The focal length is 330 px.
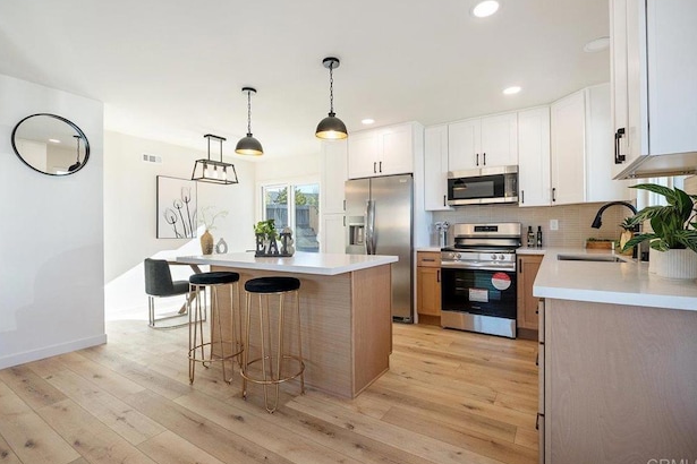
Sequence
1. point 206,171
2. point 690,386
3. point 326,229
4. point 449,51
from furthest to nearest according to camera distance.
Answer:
point 326,229, point 206,171, point 449,51, point 690,386

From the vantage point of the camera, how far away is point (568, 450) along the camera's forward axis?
4.08ft

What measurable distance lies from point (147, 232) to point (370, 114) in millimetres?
3539

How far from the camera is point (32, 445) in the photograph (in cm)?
175

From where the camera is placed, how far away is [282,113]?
3764 mm

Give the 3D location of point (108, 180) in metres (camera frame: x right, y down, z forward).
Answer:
(-3.17, -0.68, 4.36)

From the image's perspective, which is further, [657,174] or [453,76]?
[453,76]

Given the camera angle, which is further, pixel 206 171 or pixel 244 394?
pixel 206 171

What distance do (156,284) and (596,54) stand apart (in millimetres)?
4668

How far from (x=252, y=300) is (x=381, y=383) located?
1203 millimetres

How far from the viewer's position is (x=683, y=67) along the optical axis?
1.12 metres

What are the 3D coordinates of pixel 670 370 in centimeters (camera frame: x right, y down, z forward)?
(105, 45, 111)

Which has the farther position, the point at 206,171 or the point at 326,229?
the point at 326,229

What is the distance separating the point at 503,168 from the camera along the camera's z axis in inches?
147

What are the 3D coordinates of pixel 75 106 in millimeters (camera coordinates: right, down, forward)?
(-2640, -1209, 3185)

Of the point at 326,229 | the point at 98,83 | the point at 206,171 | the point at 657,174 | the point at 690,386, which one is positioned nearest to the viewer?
the point at 690,386

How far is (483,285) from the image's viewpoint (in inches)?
141

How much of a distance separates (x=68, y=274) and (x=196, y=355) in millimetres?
1470

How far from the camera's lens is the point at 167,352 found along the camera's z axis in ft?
10.1

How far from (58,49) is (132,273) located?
304cm

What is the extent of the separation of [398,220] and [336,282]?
1962 mm

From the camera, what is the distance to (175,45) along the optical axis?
236cm

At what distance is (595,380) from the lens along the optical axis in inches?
47.4
